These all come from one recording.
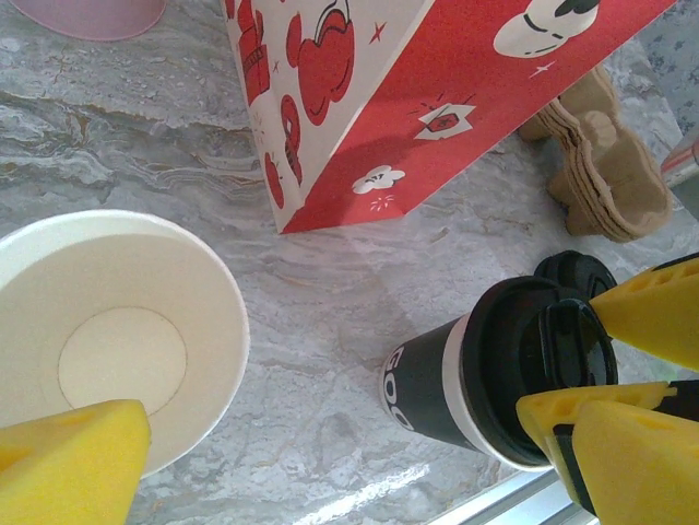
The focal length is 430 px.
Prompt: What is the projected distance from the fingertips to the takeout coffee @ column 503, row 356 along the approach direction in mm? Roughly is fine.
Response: approx. 84 mm

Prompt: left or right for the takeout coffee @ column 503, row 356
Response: right

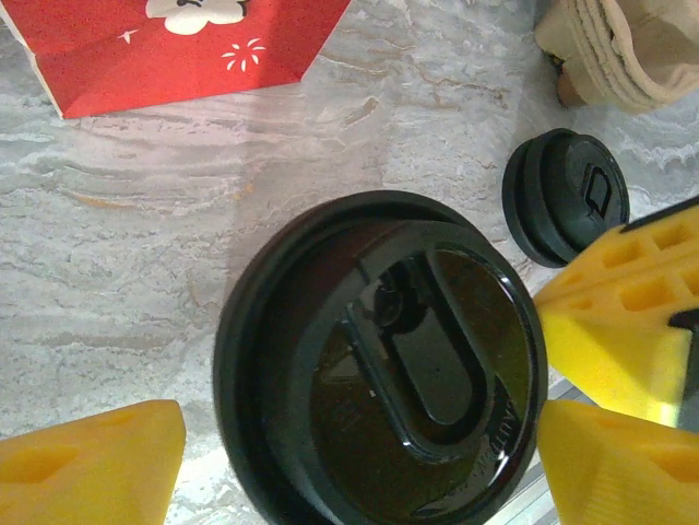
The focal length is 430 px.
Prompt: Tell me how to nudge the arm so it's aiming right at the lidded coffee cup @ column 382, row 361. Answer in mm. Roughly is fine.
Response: 5 mm to the right; 10 mm up

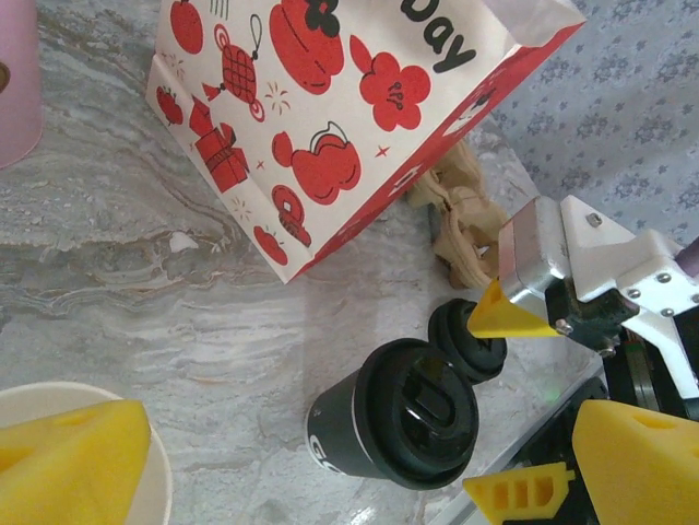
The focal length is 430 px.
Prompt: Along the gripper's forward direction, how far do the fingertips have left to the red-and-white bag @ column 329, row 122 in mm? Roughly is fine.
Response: approx. 198 mm

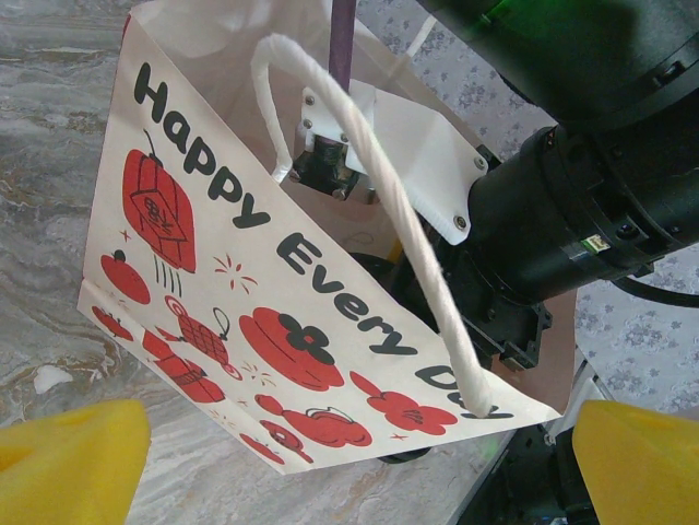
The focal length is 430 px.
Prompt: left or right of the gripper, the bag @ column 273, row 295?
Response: left

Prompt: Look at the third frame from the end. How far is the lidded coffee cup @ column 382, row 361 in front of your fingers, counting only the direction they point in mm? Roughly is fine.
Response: approx. 9 mm

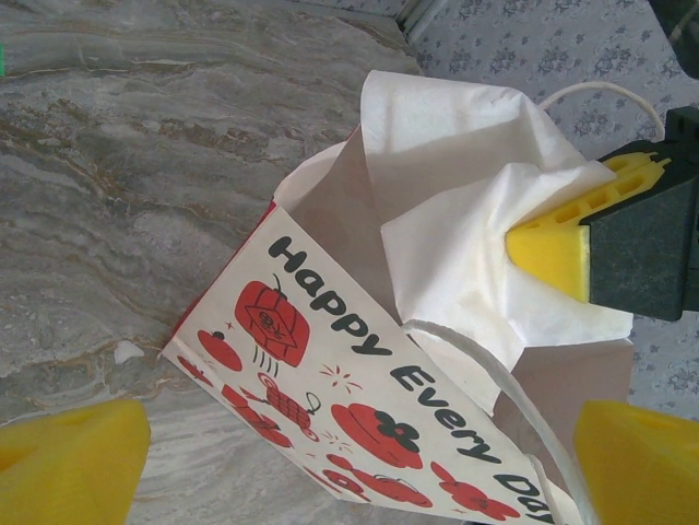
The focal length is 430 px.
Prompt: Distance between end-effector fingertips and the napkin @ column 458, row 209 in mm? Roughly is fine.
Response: approx. 114 mm

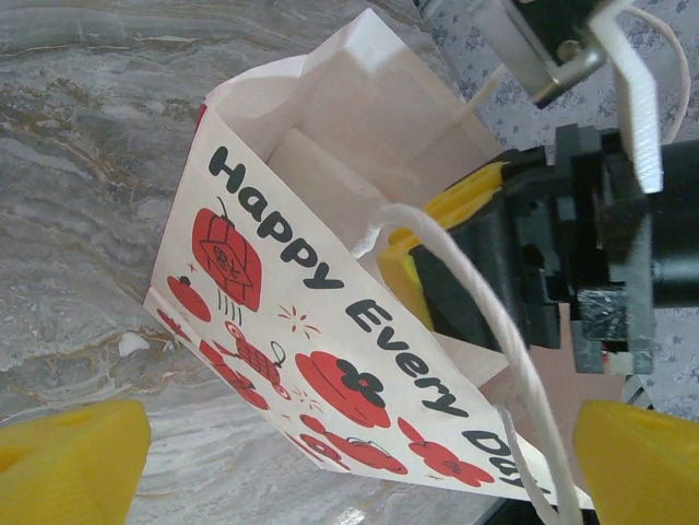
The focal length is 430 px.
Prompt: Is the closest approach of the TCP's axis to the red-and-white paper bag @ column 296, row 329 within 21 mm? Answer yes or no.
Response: no

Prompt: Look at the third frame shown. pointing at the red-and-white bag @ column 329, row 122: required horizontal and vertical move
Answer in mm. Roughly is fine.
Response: 19 mm to the left; 37 mm up

